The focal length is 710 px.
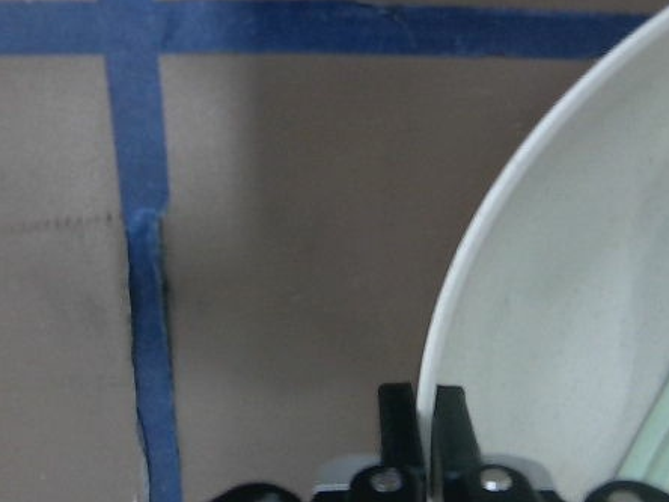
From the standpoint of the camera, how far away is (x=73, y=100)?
142 mm

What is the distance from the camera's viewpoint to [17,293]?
0.507 ft

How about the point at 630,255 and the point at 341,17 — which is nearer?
the point at 341,17

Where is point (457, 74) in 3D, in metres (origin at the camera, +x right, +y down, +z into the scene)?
(0.026, -0.037, 0.149)

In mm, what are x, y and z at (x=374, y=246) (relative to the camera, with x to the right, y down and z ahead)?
(9, -1, 161)

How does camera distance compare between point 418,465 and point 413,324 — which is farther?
point 413,324

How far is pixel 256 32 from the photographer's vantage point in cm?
14.1

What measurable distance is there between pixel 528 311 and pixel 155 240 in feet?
0.280

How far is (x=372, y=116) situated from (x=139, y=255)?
58 millimetres

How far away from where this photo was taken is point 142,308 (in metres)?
0.159

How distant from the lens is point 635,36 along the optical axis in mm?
146

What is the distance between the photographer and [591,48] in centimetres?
15.0

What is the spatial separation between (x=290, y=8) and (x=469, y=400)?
0.309 feet

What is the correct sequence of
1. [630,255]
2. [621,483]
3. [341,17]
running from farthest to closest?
[630,255] > [341,17] > [621,483]

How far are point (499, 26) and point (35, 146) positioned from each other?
0.321 ft

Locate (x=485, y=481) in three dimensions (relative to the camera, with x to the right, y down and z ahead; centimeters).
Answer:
(2.4, 3.7, 11.1)

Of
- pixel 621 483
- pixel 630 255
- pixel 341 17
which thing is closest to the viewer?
pixel 621 483

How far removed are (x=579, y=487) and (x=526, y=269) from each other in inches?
2.53

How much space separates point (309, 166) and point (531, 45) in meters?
0.054

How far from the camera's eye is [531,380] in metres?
0.169

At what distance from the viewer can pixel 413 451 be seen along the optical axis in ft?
0.410

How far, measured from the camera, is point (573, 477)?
178 millimetres

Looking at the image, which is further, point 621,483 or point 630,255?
point 630,255
